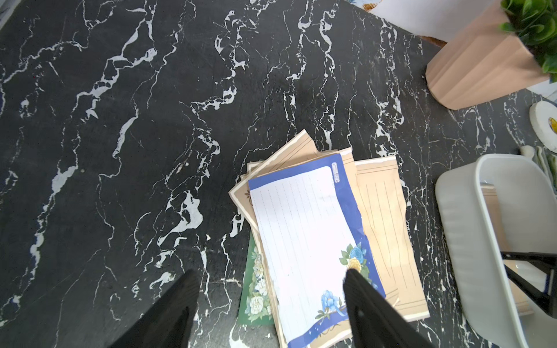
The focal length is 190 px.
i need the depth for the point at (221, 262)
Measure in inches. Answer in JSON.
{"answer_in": 8.3}

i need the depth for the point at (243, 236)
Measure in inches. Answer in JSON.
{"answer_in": 8.8}

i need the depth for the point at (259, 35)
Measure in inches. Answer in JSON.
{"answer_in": 11.6}

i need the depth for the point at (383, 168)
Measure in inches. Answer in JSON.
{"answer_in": 10.0}

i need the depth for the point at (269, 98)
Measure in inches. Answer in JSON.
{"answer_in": 10.8}

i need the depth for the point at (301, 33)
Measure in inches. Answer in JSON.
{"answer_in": 12.5}

